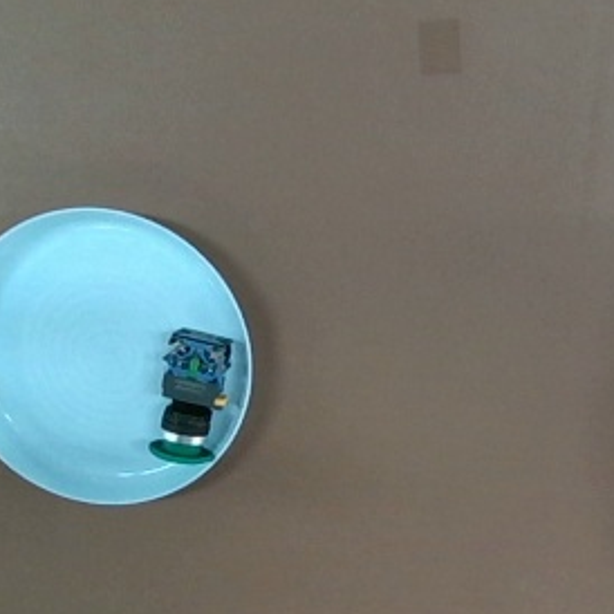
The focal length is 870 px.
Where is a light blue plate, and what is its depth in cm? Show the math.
Position in the image: (70, 305)
Endpoints: (100, 209), (100, 503)
Apparent size = 503 - 209 = 294 px
Actual size ≈ 18.3 cm
Depth = focal length * actual size / apparent size = 870 * 18.3 / 294 = 54.2 cm
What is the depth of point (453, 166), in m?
0.52
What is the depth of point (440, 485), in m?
0.57
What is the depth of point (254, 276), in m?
0.54
